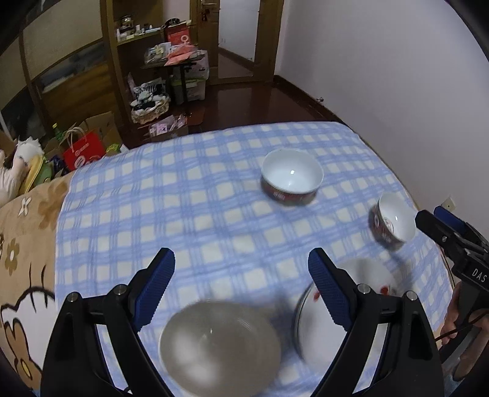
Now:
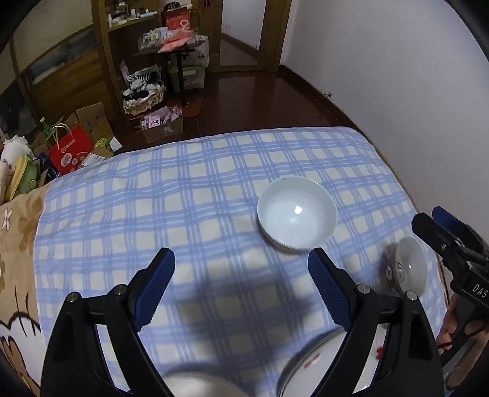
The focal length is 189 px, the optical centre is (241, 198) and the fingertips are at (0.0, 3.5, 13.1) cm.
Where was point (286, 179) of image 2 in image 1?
[281, 150]
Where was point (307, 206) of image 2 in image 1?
[298, 171]
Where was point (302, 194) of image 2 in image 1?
[295, 162]
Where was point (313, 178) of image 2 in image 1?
[303, 152]
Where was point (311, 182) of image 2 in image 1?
[302, 153]
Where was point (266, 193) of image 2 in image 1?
[265, 163]
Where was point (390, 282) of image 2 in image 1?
[379, 228]
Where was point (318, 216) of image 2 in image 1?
[308, 178]
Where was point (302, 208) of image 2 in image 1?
[296, 173]
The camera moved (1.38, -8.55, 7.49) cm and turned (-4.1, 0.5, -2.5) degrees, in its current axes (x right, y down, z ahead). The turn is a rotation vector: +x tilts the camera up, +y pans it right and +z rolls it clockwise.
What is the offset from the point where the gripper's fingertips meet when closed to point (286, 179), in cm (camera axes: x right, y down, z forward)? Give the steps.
Same point in image 1: (281, 150)
Lens distortion: small
Corrected for the turn = (281, 150) rotated by (4.1, -0.5, 2.5) degrees = (282, 137)
Shift in y = 137 − 179 = -42 px
Pixels from centre = 137 − 198 = -61 px
Depth = (focal length × move down − pixels from centre × move ahead) ÷ shift = (189 × (-8.55) − (-61) × 7.49) ÷ (-42) = (-1615.95 − (-456.89)) ÷ (-42) = -1159.06 ÷ (-42) = 27.6 cm
Right of the camera ≈ 6.7 cm
Down from the camera ≈ -2.9 cm
Offset = (right, down, depth) − fingertips = (6.7, -2.9, 27.6) − (0.0, 3.5, 13.1) = (6.7, -6.4, 14.5) cm
Would closing now pinch that exact spot? no
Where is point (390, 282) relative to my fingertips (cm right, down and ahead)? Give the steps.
Same point in image 1: (379, 228)
Lens distortion: too large to triangulate
Depth by eye ≈ 20.3 cm
Right of the camera ≈ 23.3 cm
Down from the camera ≈ 13.1 cm
Offset = (right, down, depth) − fingertips = (23.3, 13.1, 20.3) − (0.0, 3.5, 13.1) = (23.3, 9.6, 7.2) cm
Would closing now pinch that exact spot? no
